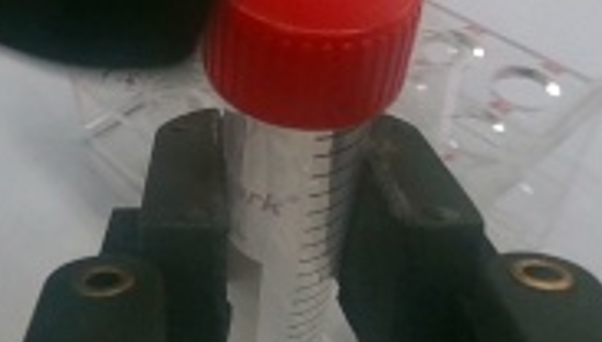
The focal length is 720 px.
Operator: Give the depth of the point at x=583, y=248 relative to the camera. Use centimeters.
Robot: About 24.9 cm.
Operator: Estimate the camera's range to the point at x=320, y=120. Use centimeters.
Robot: About 6.4 cm.
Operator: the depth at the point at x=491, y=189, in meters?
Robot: About 0.170 m.
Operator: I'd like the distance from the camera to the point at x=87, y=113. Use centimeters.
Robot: About 28.2 cm.
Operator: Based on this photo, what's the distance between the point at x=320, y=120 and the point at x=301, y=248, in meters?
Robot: About 0.021 m.
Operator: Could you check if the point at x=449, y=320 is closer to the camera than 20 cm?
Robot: Yes.
